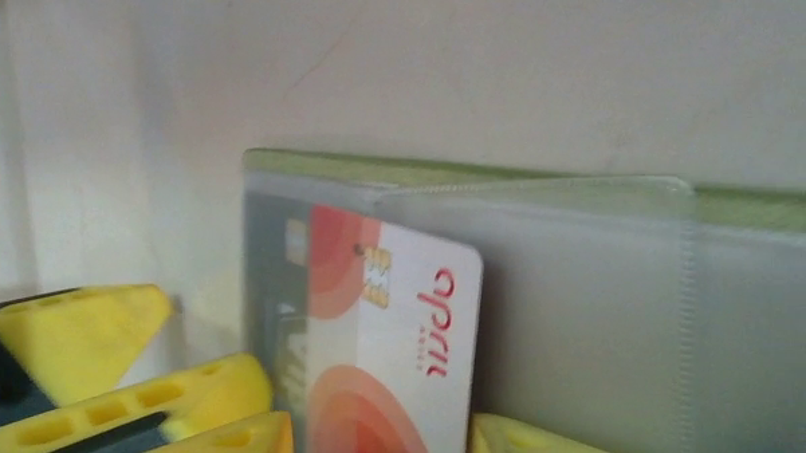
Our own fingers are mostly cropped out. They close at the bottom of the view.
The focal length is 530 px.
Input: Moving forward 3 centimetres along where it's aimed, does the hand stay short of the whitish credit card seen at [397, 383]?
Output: No.
